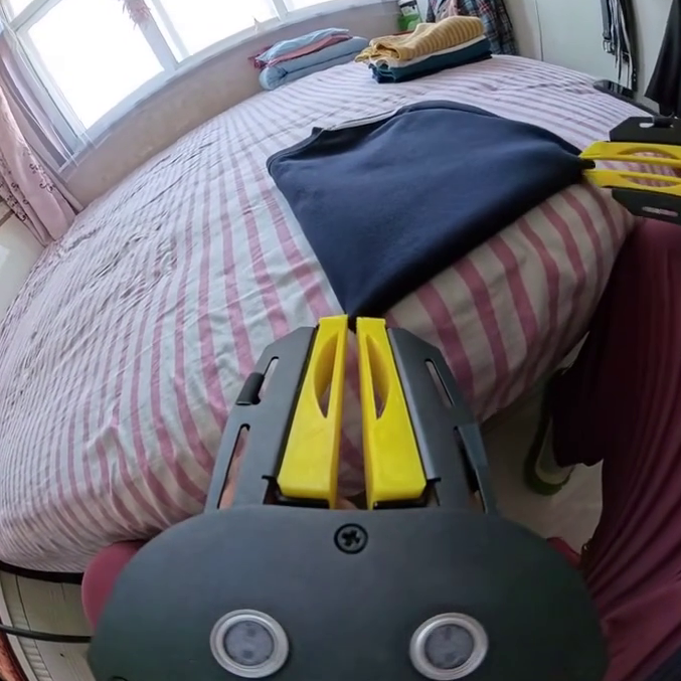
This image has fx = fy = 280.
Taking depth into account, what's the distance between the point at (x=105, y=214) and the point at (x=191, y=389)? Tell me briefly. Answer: Estimated: 55.8 inches.
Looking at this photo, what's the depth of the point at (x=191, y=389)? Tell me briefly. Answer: I'd estimate 9.5 inches.
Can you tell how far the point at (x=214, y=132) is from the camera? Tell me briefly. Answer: It's roughly 38.8 inches from the lens.
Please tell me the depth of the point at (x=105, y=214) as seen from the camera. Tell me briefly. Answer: That's 39.4 inches.
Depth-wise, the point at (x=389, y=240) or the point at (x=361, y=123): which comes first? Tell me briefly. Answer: Looks like the point at (x=389, y=240).
